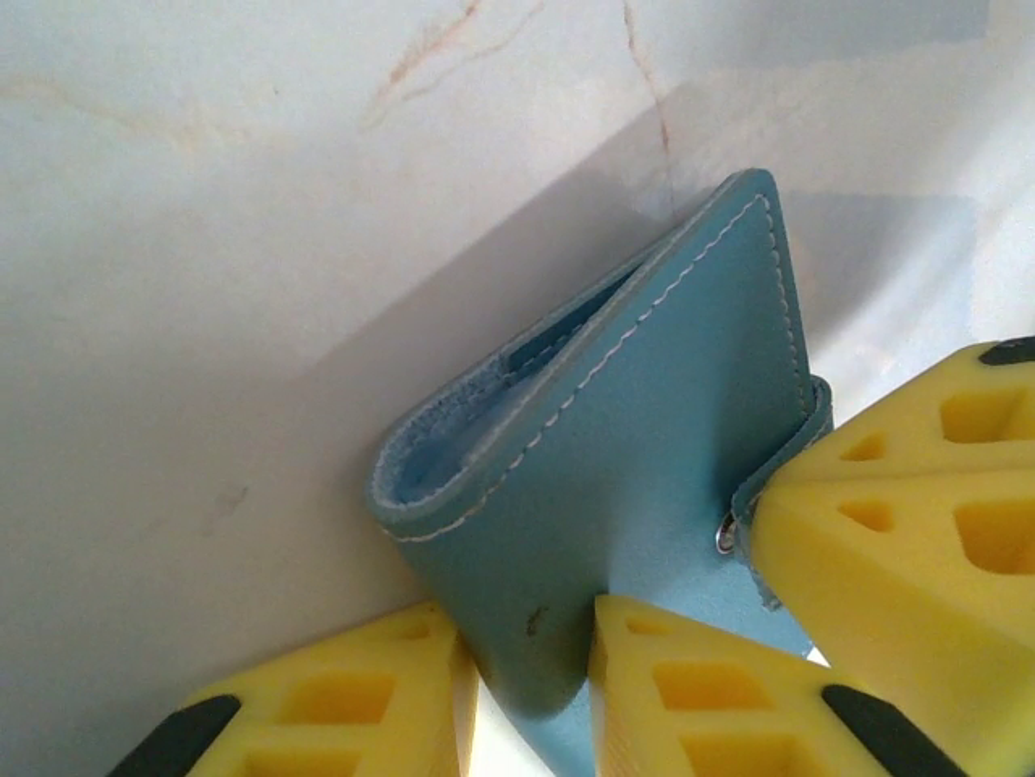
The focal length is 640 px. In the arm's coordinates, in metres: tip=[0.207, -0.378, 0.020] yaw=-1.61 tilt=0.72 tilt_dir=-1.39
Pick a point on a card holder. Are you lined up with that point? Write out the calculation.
Card holder: pixel (647, 437)
Spot straight below the gripper: (528, 624)
Error right in the picture ≈ 0.011 m
Error up in the picture ≈ 0.029 m
Picture right, in the arm's axes = (cos(yaw), sin(yaw)) = (cos(-1.61), sin(-1.61)) = (-0.039, -0.999)
Picture up, in the arm's axes = (-sin(yaw), cos(yaw)) = (0.999, -0.039)
Move = error right × picture right + error up × picture up = 0.011 × (-0.039, -0.999) + 0.029 × (0.999, -0.039) = (0.029, -0.012) m
New position = tip + move = (0.207, -0.378) + (0.029, -0.012) = (0.236, -0.390) m
Distance to move = √(0.029² + (-0.012)²) = 0.031 m
Lined up (within 0.02 m)? 0.031 ≥ 0.02, so no
